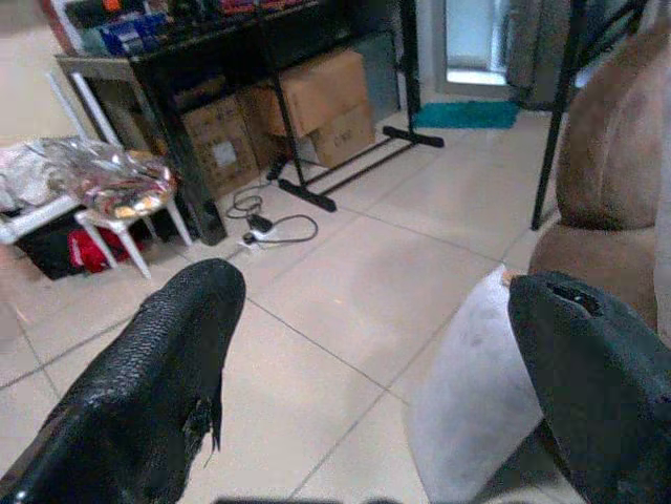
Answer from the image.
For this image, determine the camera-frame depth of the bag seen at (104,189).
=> Approximately 1.34 m.
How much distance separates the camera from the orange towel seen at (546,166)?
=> Not in view.
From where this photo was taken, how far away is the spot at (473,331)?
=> Approximately 0.71 m.
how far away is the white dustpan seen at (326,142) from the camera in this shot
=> White dustpan not found.
